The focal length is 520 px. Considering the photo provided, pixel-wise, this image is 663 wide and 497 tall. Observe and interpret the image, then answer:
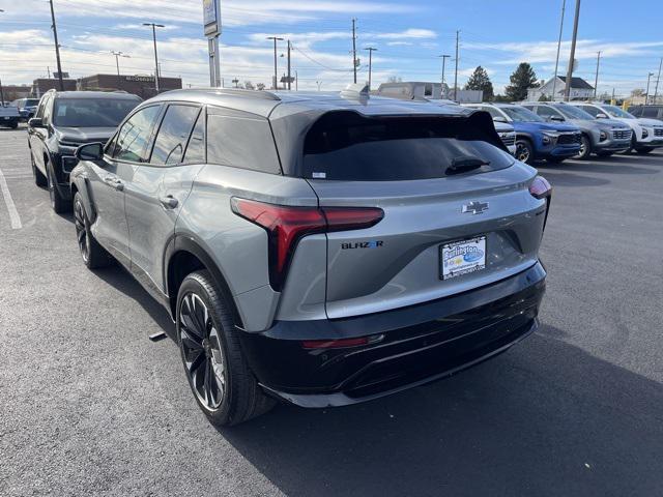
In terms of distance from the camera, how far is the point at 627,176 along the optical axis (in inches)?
528

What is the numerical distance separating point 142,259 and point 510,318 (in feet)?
8.30

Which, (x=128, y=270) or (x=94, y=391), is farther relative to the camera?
(x=128, y=270)

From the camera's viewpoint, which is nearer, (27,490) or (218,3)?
(27,490)

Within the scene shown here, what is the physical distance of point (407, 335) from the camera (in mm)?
2395

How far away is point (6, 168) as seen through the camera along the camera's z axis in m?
14.3

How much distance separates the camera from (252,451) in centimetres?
275

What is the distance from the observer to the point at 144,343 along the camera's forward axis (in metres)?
3.94

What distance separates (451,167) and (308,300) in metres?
1.06

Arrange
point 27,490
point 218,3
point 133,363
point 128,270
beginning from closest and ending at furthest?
1. point 27,490
2. point 133,363
3. point 128,270
4. point 218,3

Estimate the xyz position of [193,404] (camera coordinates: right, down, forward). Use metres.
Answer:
(-0.84, 0.94, 3.17)

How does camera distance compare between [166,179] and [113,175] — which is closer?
[166,179]

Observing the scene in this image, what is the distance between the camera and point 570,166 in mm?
15531

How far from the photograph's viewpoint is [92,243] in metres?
5.34

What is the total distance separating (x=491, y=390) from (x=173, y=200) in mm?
2276

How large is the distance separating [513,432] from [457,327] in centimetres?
80

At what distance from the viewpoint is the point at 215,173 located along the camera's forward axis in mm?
2795

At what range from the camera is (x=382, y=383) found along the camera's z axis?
8.11 feet

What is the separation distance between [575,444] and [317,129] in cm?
213

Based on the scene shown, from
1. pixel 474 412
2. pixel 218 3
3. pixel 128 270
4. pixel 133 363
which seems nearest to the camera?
pixel 474 412

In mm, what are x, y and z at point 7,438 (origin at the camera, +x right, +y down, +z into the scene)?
(-1744, 1024, 2824)

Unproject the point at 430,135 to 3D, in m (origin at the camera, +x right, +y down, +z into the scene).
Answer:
(0.54, -0.62, 2.86)

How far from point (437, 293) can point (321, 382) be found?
69cm
